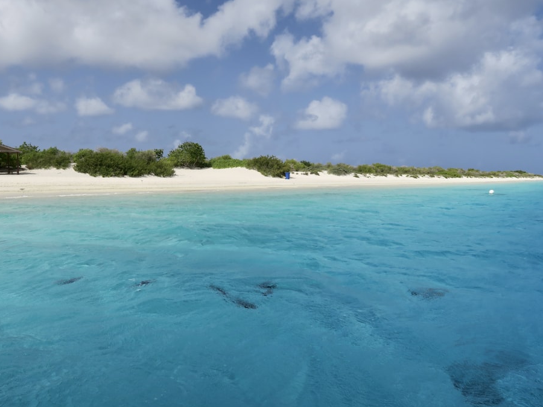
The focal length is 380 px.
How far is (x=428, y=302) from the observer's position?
5.74 meters

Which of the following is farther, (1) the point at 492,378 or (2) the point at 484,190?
(2) the point at 484,190

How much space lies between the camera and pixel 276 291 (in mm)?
5940

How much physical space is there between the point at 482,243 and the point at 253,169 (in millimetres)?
29162

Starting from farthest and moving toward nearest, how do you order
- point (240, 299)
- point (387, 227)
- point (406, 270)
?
point (387, 227) > point (406, 270) > point (240, 299)

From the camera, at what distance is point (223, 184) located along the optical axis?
2851 cm

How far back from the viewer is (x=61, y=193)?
19.9m

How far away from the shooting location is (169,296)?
5.55 meters

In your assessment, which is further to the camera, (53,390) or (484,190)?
(484,190)

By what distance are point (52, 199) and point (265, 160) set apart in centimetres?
2359

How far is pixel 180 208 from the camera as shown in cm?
1579

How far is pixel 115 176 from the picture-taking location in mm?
28781

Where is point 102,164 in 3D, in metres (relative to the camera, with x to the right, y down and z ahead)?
(-12.83, -2.94, 28.72)

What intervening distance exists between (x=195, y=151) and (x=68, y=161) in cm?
1241

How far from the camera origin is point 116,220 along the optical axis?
12.1 m

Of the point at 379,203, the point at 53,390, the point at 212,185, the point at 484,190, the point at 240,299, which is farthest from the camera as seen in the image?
the point at 484,190

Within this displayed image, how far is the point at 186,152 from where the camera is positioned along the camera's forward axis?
3900 centimetres

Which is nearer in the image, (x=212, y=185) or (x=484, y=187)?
(x=212, y=185)

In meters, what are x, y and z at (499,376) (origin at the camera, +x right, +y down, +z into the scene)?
(2.19, 1.66, 3.73)

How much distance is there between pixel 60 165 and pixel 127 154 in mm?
6293

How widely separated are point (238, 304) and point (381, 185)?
3320cm

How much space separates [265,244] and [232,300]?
391 cm

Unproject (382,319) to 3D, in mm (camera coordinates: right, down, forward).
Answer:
(1440, 1514, 5010)
